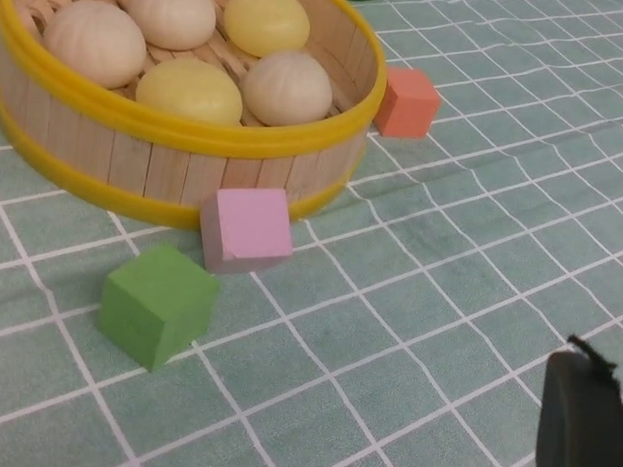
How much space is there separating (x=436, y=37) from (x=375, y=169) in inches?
8.90

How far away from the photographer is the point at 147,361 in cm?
33.9

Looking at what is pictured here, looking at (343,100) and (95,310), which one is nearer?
(95,310)

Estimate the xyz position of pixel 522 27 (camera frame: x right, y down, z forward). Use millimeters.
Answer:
(209, -205, 745)

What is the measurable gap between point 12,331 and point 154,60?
197mm

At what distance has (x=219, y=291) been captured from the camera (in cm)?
38.5

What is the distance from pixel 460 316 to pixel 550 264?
0.298 feet

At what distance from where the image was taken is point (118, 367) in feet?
1.112

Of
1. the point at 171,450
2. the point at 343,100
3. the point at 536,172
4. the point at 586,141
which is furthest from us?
the point at 586,141

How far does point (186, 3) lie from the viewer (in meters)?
0.461

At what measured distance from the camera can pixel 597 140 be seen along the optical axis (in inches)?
24.26

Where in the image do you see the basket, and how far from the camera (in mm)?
(153,157), 379 mm

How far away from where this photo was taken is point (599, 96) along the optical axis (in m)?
0.677

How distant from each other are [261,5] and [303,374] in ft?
0.808

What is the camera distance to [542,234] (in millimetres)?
495

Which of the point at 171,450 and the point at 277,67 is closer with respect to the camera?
the point at 171,450

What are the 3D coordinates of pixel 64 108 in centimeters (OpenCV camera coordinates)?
(-11.8, -6.0, 37.6)

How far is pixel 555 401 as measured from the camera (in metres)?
0.105
